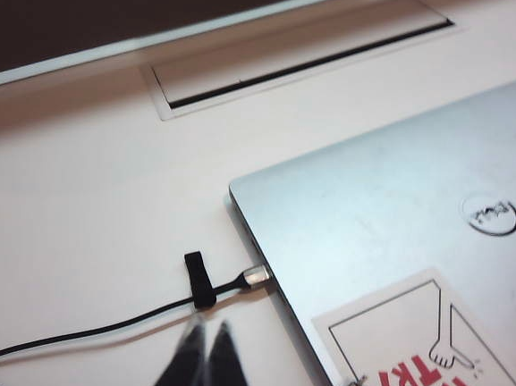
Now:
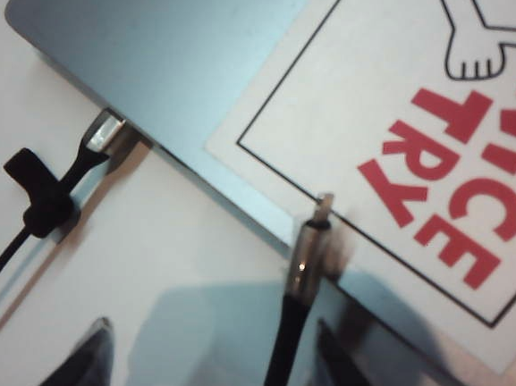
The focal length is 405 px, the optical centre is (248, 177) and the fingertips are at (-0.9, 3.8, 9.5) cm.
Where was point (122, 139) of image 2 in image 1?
[262, 284]
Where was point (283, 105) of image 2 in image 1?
[358, 324]
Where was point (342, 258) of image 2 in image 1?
out of view
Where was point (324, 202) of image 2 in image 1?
[360, 381]
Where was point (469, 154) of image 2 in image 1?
out of view
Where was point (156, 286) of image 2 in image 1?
[244, 370]
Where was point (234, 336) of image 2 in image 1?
out of view
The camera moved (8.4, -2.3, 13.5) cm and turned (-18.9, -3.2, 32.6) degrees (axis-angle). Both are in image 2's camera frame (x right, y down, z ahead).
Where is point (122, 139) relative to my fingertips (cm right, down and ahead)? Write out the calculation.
In image 1: (262, 284)
Lens distortion: small
With the camera's turn undone = (262, 284) rotated by (18.9, 3.2, -32.6) degrees = (301, 125)
Shift in x = 301 - 122 = 179 px
Pixels from centre = 301 - 248 = 53 px
Depth = (focal length · move right - pixels from centre · move ahead) / shift = (405 · 8.4 - 53 · 13.5) / 179 = (3402 - 715.5) / 179 = 2686.5 / 179 = 15.0 cm
Right of the camera = (x - centre x) · depth / focal length = (122 - 248) · 15.0 / 405 = -4.7 cm
Down from the camera = (y - centre y) · depth / focal length = (139 - 177) · 15.0 / 405 = -1.4 cm
From the fingertips = (right, down, depth) - fingertips = (-4.7, -1.4, 15.0) - (-0.9, 3.8, 9.5) = (-3.8, -5.2, 5.5) cm
Between the fingers? no
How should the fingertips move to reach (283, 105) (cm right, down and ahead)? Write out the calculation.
In image 1: (358, 324)
Lens distortion: small
With the camera's turn undone = (358, 324) rotated by (18.9, 3.2, -32.6) degrees = (402, 107)
Shift in x = 402 - 283 = 119 px
Pixels from centre = 402 - 248 = 154 px
Depth = (focal length · move right - pixels from centre · move ahead) / shift = (405 · 8.4 - 154 · 13.5) / 119 = (3402 - 2079) / 119 = 1323 / 119 = 11.1 cm
Right of the camera = (x - centre x) · depth / focal length = (283 - 248) · 11.1 / 405 = 1.0 cm
Down from the camera = (y - centre y) · depth / focal length = (105 - 177) · 11.1 / 405 = -2.0 cm
From the fingertips = (right, down, depth) - fingertips = (1.0, -2.0, 11.1) - (-0.9, 3.8, 9.5) = (1.9, -5.8, 1.6) cm
Between the fingers? no
